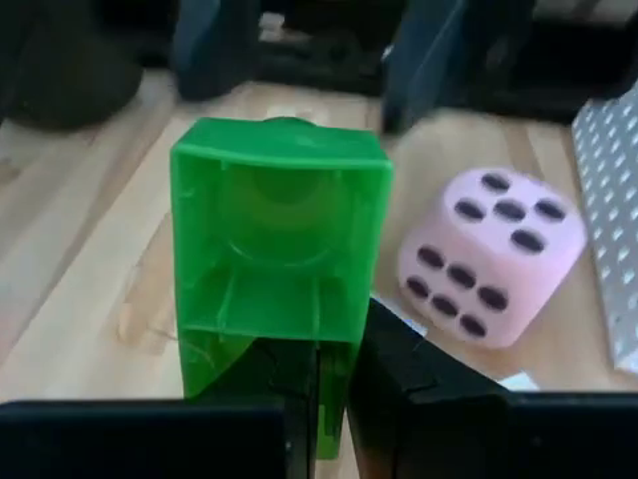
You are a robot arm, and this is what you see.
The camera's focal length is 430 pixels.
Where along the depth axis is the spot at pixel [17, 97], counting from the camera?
0.333 meters.
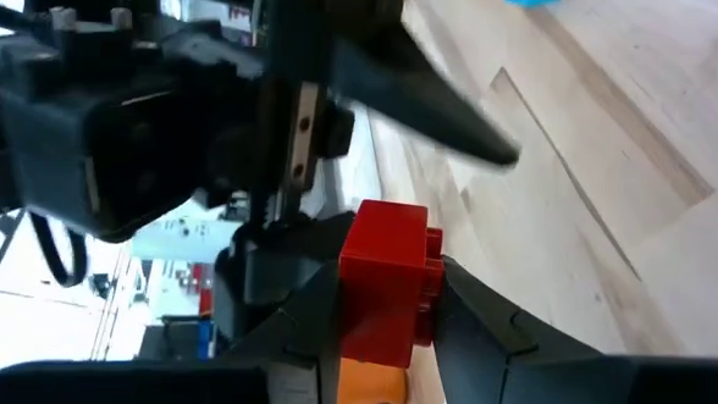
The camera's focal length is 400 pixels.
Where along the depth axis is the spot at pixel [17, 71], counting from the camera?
0.105 meters.
